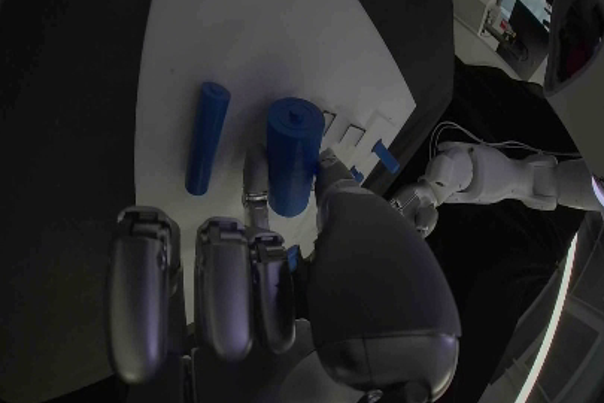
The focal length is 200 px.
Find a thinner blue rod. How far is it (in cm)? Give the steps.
Position in the image: (205, 136)
Endpoints: (198, 194), (216, 83)
Span in the image = √((216 - 198)² + (194 - 83)²) = 112 px
Physical span ≈ 5.0 cm
Depth = focal length · physical span / span in the image = 200 · 5.0 / 112 = 8.9 cm
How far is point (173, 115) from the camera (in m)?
0.083
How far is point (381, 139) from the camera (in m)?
0.272
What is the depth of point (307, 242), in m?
0.429
